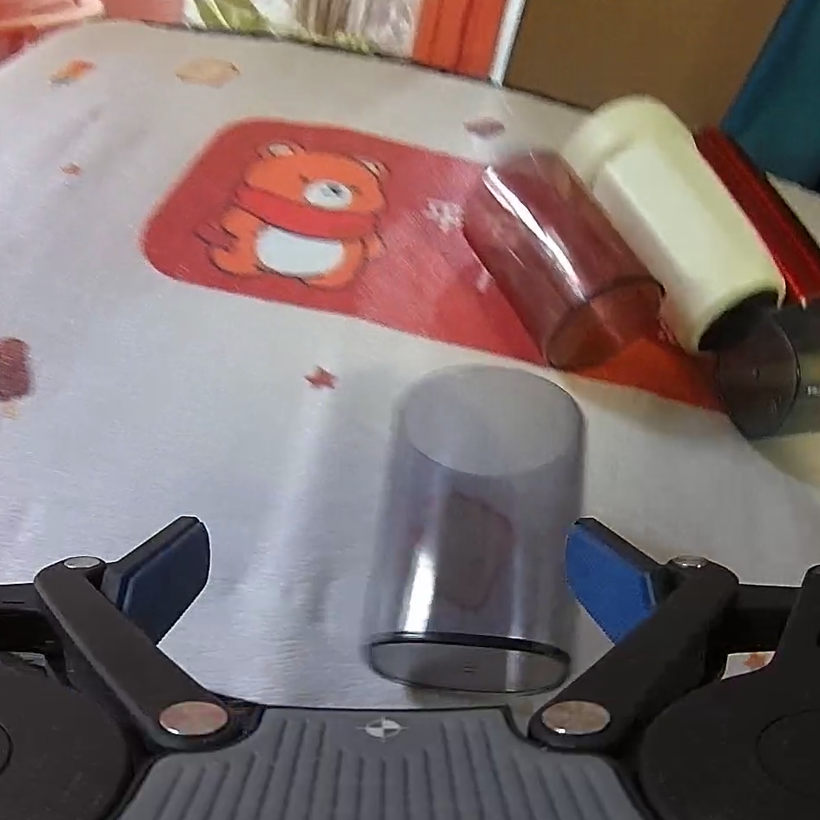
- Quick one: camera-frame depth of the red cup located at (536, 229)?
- 28.5 cm
